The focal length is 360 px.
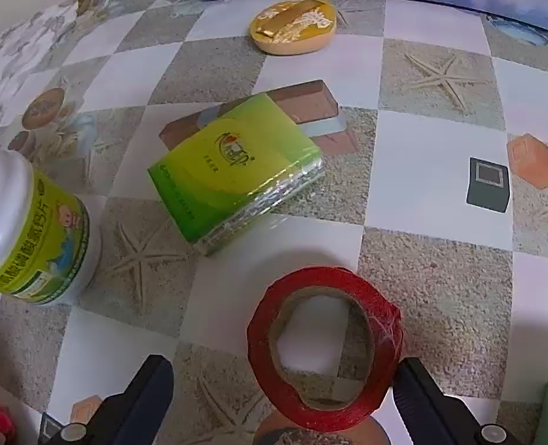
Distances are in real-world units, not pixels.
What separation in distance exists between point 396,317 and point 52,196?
0.469ft

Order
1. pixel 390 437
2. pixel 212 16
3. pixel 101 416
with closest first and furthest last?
pixel 101 416 < pixel 390 437 < pixel 212 16

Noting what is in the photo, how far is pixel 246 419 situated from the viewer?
121 mm

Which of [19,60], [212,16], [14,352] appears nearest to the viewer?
[14,352]

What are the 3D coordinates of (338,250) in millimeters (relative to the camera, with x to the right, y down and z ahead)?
(25, 11, 141)

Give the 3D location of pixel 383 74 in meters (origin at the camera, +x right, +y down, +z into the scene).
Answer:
(0.057, -0.080, 0.175)

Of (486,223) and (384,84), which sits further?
(384,84)

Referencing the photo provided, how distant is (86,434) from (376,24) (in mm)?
241

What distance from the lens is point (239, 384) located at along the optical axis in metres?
0.127

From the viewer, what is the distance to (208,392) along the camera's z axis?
5.05 inches

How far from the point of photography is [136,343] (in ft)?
0.468

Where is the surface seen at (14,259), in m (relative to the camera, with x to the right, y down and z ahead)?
(-0.100, 0.011, 0.113)

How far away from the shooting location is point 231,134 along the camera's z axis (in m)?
0.147

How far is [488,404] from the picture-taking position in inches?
4.11

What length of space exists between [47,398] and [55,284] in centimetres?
6.3

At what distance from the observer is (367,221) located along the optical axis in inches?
5.66

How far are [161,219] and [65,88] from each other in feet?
0.564

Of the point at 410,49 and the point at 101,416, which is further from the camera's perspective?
the point at 410,49

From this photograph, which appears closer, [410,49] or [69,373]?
[69,373]

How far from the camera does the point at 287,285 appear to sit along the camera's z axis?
4.91 inches

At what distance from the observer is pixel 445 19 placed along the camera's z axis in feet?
0.616

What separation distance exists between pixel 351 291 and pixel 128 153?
14.3cm

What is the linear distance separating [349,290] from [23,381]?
17.5cm
